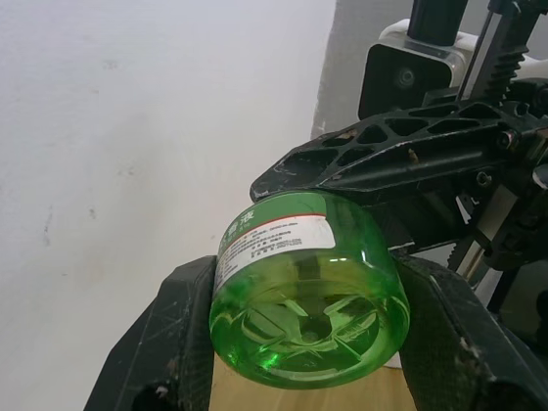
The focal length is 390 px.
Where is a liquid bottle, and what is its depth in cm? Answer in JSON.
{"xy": [308, 312], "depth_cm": 7.6}
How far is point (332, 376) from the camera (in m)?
0.09
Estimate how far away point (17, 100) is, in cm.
15.2
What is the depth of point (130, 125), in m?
0.22
